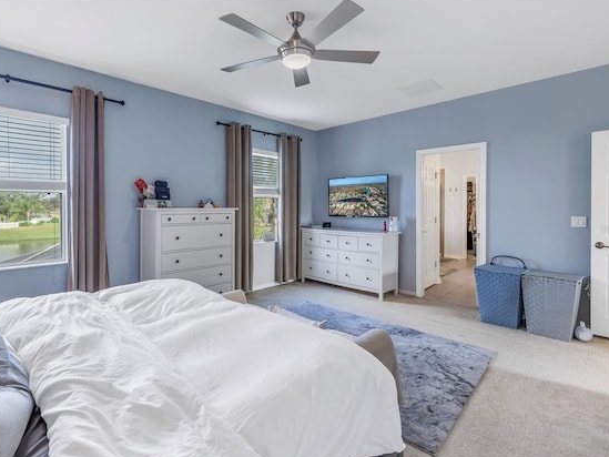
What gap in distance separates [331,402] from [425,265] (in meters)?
4.46

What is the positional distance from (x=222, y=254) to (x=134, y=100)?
2047 mm

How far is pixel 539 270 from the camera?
153 inches

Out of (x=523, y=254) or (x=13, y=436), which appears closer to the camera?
(x=13, y=436)

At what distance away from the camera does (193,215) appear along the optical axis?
12.1 ft

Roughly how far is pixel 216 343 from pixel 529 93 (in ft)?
14.4

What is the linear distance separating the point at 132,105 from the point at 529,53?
4.09 metres

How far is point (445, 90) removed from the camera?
13.4ft

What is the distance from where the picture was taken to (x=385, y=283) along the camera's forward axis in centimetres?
476

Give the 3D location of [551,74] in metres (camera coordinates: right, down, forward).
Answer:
(2.66, -1.66, 3.68)

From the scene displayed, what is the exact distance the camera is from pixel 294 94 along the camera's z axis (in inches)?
161

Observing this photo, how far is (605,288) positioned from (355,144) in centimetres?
360

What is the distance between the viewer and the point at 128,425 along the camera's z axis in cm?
89

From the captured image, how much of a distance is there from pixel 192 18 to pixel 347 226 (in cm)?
394

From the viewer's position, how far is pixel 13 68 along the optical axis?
2.81 m

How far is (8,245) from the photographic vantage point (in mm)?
2928

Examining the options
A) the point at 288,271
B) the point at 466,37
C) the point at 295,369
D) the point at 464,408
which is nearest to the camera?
the point at 295,369

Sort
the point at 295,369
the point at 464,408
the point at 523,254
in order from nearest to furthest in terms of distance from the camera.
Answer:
1. the point at 295,369
2. the point at 464,408
3. the point at 523,254

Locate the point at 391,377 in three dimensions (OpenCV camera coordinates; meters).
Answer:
(0.36, 0.63, 1.41)

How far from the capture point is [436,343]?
10.5 ft

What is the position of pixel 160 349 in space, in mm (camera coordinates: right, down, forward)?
(-617, 518, 1348)

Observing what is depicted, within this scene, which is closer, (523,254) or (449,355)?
(449,355)

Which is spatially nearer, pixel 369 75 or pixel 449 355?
pixel 449 355
